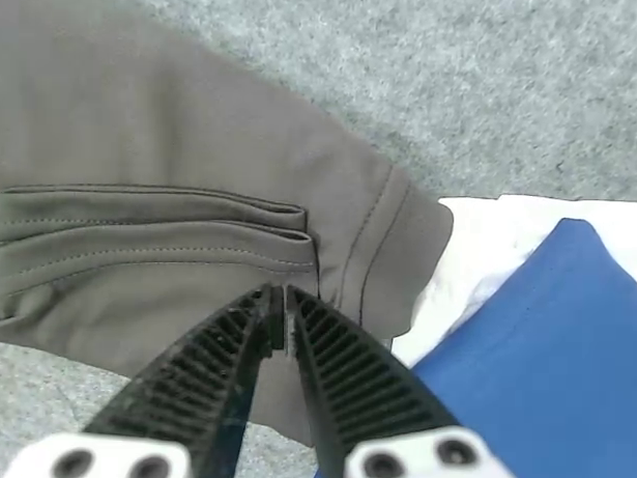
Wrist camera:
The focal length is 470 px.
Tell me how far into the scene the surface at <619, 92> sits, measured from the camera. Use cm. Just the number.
16
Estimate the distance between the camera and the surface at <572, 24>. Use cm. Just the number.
15
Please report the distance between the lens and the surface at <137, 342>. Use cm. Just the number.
18
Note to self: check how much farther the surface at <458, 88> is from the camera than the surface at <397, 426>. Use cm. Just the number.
7
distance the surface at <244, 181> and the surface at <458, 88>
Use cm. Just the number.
8
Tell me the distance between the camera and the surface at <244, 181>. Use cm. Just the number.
16
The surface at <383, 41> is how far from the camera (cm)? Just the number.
15
